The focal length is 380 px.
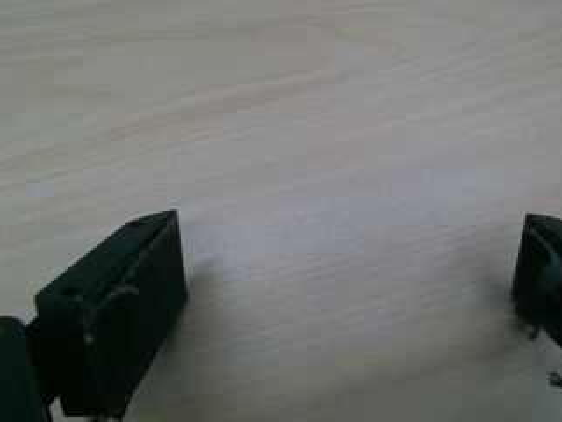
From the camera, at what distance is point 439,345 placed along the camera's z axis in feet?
0.30

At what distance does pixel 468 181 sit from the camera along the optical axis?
11.1 centimetres

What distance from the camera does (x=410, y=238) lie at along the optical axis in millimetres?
104

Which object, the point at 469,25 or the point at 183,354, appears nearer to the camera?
the point at 183,354

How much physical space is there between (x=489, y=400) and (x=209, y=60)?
0.451 ft

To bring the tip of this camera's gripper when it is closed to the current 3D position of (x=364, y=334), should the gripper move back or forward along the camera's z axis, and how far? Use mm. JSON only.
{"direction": "back", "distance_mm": 18}

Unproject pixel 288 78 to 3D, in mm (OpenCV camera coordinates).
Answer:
(3, -47, 136)

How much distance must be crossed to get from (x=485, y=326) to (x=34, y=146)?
14.6 centimetres

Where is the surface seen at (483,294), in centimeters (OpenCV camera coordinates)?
(5.3, 2.2, 9.5)

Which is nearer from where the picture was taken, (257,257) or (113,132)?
(257,257)

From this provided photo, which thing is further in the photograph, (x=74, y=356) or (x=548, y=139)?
(x=548, y=139)

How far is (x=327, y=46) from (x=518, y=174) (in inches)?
3.20

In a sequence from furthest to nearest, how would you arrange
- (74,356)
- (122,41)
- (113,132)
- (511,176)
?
(122,41)
(113,132)
(511,176)
(74,356)

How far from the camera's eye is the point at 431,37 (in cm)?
14.0

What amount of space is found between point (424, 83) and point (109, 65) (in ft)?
0.38

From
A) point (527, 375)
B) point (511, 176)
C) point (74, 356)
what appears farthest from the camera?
point (511, 176)

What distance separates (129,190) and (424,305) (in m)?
0.09

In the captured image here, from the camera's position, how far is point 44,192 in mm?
122

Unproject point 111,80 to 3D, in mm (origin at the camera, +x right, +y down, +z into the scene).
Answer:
(-60, -47, 142)

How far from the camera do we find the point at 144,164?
0.406ft

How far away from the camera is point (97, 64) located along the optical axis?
147 mm

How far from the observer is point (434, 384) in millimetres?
87

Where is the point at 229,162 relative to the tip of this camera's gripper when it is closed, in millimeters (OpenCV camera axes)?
(-36, -23, 9)

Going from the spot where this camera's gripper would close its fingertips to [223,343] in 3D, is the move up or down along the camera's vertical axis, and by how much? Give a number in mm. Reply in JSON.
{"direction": "down", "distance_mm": 25}

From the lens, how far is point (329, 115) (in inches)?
4.99

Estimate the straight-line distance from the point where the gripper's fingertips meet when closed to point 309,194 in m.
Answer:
0.02

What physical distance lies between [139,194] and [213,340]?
5.0 centimetres
